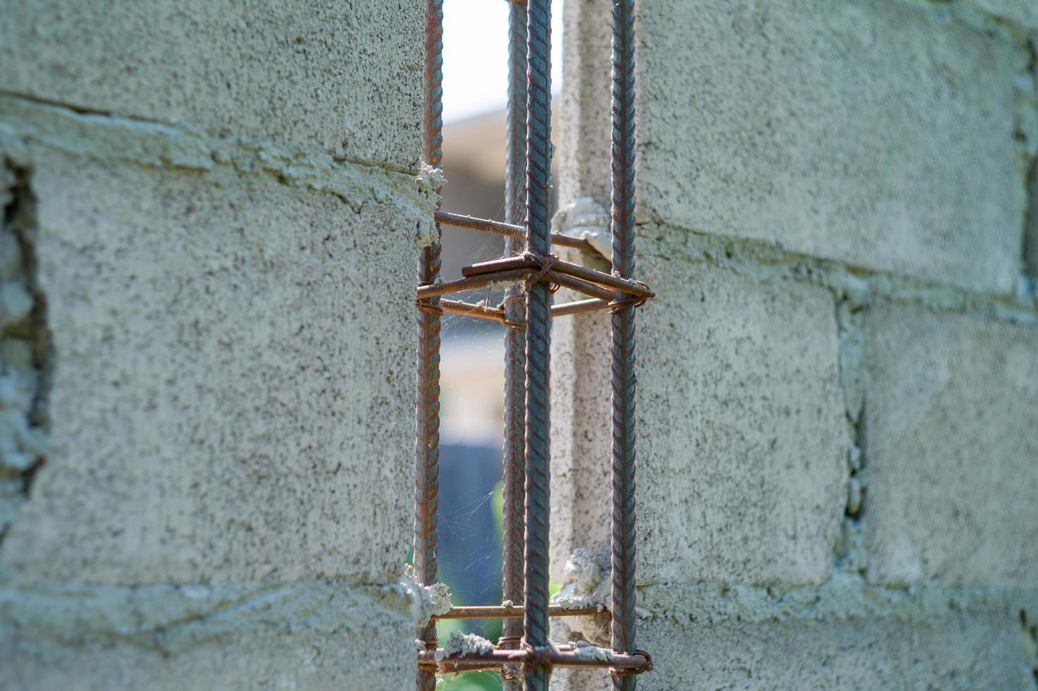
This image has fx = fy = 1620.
[request] The spot at (821, 355) or the spot at (160, 306), farther from camera? Answer in JSON.
[reply] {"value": "spot at (821, 355)"}
[request] How far is the concrete block at pixel (826, 658) from me, looking through this camera? Report lengths in m. Answer in JSON.
[reply] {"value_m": 0.999}
[request] How far would I have to move to get from the spot at (287, 392) to the concrete block at pixel (826, 658) in a straight line? Report lengths in m. Answer in JSON.
[reply] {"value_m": 0.405}
